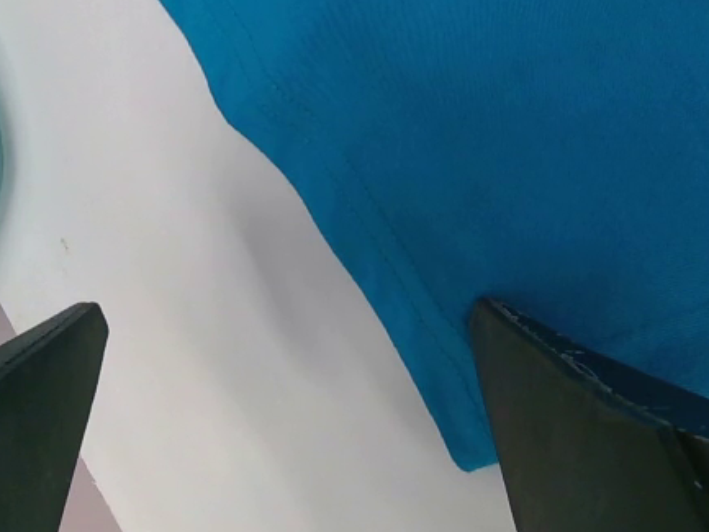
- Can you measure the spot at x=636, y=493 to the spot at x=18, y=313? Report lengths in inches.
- around 13 inches
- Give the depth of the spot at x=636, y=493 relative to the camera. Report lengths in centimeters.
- around 9 centimeters
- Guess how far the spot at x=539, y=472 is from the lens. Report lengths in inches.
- around 5 inches
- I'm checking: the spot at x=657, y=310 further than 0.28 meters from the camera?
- no
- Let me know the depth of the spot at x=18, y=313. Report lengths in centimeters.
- around 34 centimeters
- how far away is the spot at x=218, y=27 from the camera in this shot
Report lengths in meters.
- around 0.18 meters
